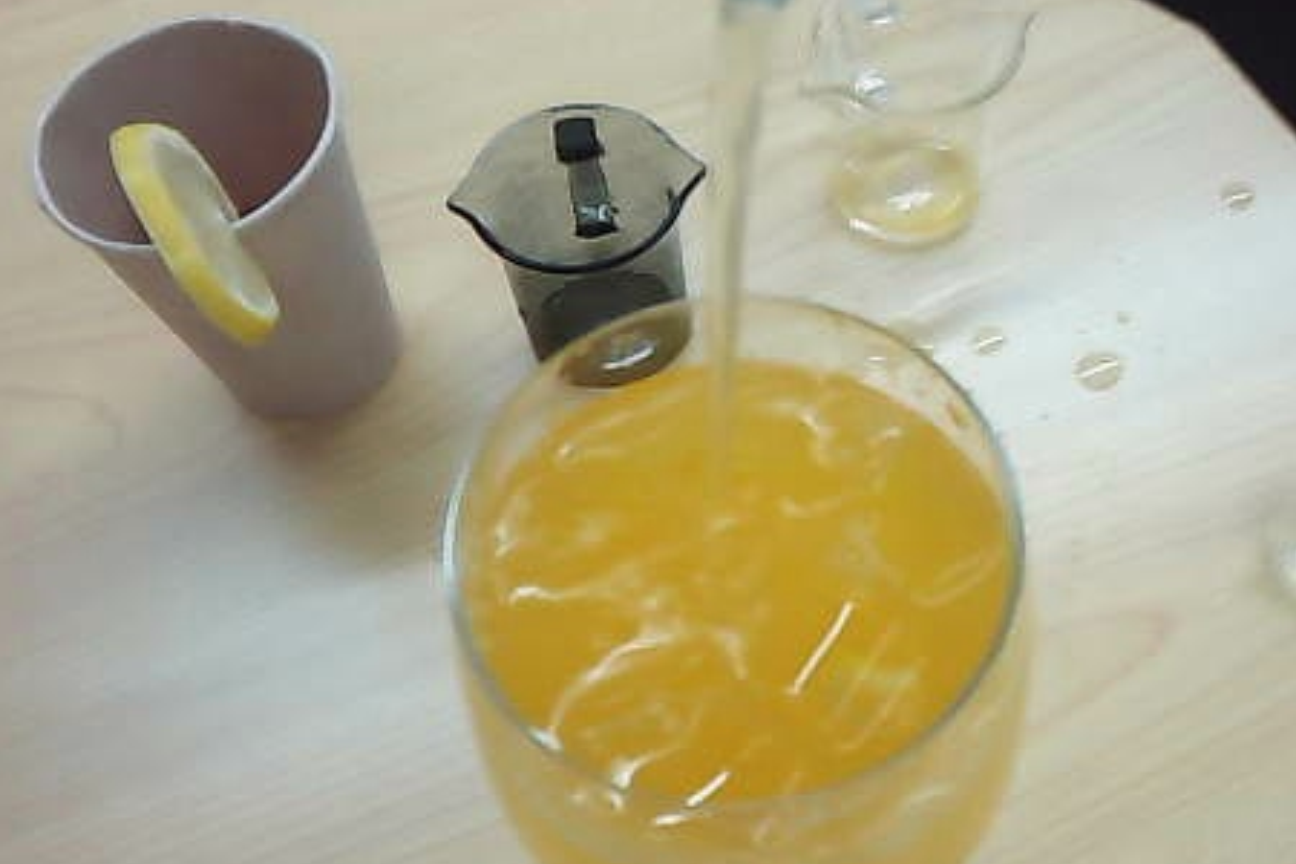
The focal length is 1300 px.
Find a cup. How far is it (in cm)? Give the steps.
Position in the image: (246, 90)
Edge pixels: (160, 28), (253, 409)
Span in pixels = sqrt((253 - 160)**2 + (409 - 28)**2) = 392 px
Real span ~ 10.4 cm
Depth = focal length * real span / span in pixels = 1300 * 10.4 / 392 = 34.5 cm
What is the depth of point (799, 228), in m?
0.42
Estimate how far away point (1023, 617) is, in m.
0.34
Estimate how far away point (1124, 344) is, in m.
0.40
